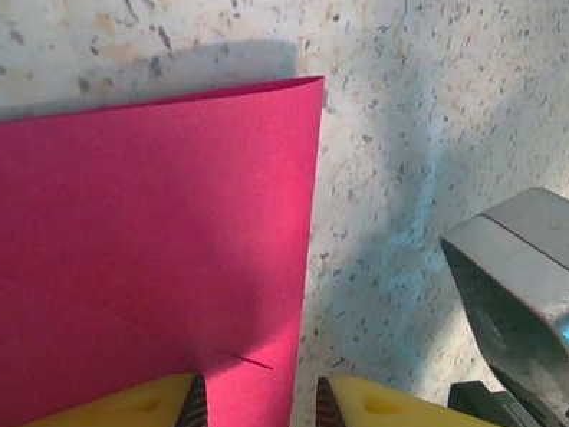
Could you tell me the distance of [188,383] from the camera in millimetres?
83

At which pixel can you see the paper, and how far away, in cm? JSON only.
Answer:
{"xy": [81, 239], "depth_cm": 7.0}

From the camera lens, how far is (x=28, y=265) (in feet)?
0.214

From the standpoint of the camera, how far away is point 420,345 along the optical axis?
18.5 cm

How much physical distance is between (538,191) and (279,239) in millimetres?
54

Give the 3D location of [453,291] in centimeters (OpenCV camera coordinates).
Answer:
(5.8, 2.7, 19.6)

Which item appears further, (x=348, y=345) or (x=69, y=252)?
(x=348, y=345)

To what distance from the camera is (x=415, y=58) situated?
0.430 feet

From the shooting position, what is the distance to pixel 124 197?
73 millimetres

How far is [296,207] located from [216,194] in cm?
2.2

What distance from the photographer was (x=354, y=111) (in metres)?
0.116

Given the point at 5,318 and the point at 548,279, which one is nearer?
the point at 5,318

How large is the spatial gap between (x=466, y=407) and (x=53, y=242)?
0.123 m

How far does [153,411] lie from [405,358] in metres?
0.119

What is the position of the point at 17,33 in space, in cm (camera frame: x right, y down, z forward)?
(-2.9, -2.0, 5.9)

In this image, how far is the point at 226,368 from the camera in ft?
0.329

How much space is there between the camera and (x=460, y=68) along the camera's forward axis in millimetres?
152

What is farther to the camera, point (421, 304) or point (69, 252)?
point (421, 304)
